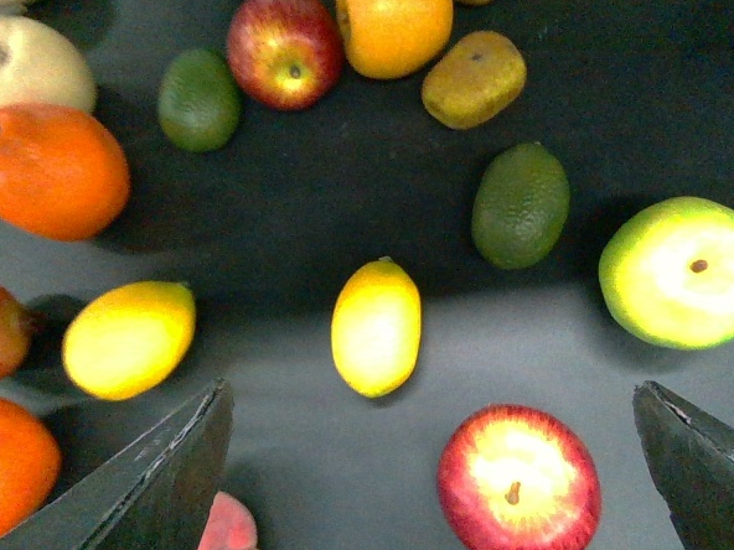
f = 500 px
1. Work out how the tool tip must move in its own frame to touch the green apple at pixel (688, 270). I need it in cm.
13.8 cm right / 4.3 cm down / 13.7 cm forward
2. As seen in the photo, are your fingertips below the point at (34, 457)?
no
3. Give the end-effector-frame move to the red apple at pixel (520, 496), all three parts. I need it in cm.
5.2 cm right / 12.5 cm down / 7.1 cm forward
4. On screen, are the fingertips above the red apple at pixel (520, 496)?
yes
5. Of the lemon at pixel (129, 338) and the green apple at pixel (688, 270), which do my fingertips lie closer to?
the green apple
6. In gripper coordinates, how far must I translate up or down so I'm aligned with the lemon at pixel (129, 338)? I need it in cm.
10.4 cm down
